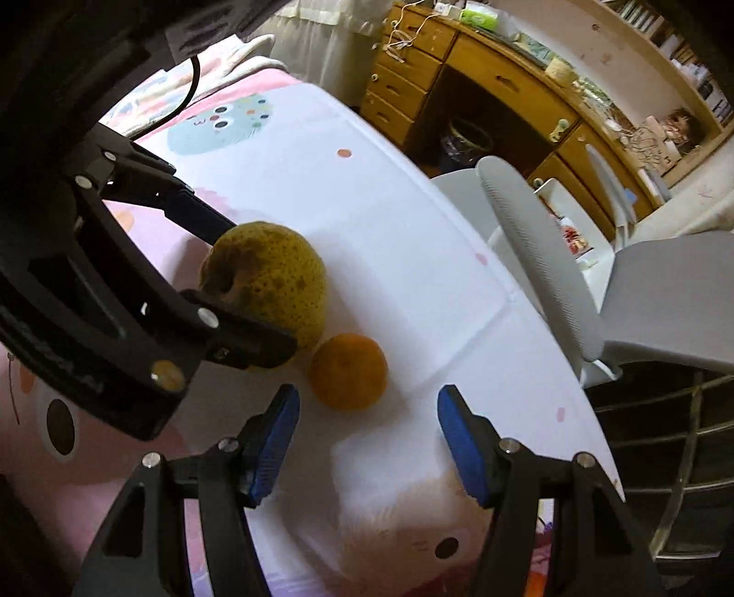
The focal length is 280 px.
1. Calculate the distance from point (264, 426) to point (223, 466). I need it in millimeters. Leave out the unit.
22
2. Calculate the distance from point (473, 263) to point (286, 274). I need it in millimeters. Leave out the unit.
152
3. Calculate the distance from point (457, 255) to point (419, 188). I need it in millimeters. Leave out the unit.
69
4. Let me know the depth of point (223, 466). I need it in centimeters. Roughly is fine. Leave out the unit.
6
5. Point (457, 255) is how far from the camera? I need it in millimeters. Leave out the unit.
205
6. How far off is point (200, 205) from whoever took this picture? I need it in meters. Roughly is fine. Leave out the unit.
0.12
